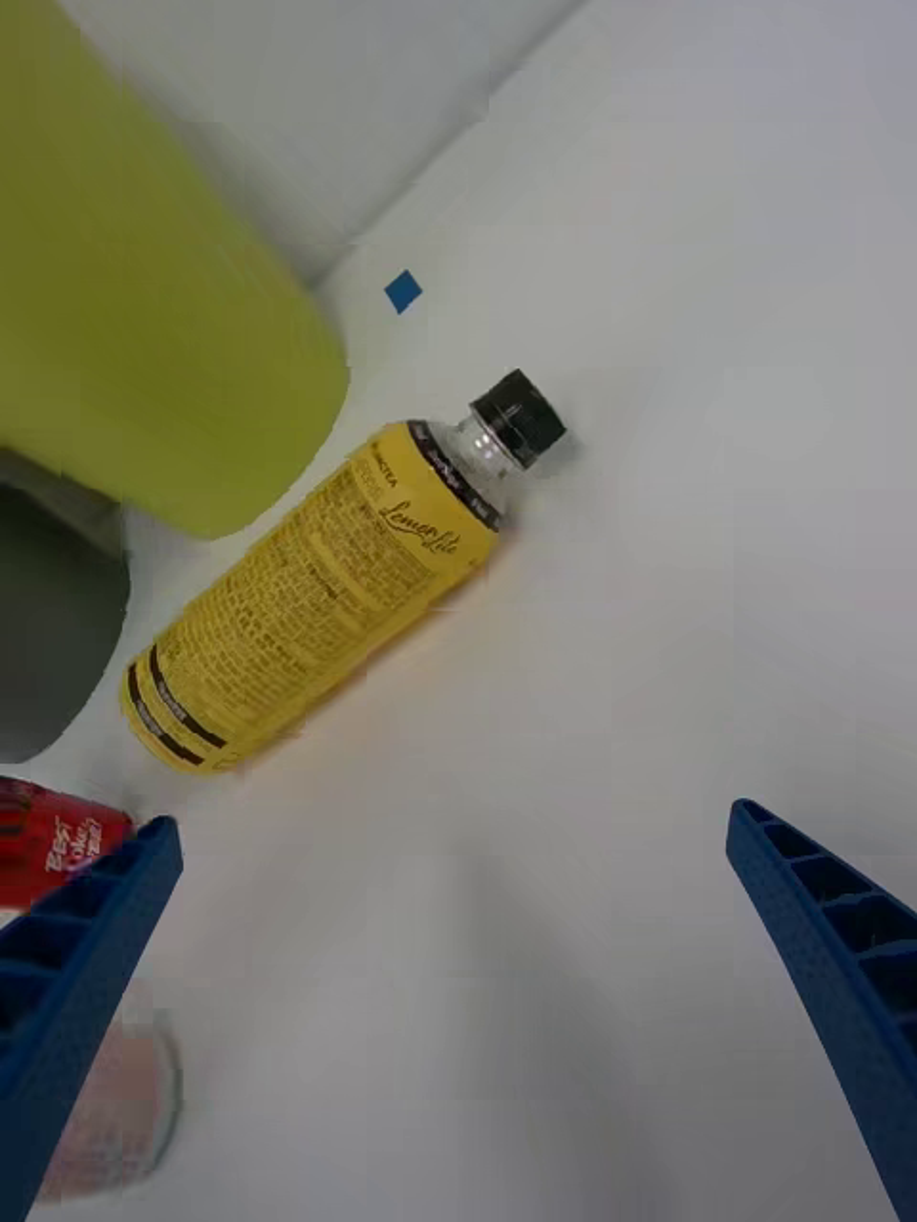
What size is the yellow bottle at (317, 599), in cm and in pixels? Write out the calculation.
Real span: about 20.4 cm
Edge pixels: (151, 751), (541, 396)
Apparent span = sqrt((541 - 151)^2 + (751 - 396)^2) = 527 px
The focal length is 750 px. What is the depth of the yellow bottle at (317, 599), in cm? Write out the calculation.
Depth = focal length * real span / apparent span = 750 * 20.4 / 527 = 29.0 cm
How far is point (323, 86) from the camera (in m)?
0.452
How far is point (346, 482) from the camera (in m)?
0.271
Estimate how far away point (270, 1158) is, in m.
0.242
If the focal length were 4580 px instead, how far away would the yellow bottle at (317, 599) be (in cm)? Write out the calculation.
Depth = focal length * real span / apparent span = 4580 * 20.4 / 527 = 177.3 cm
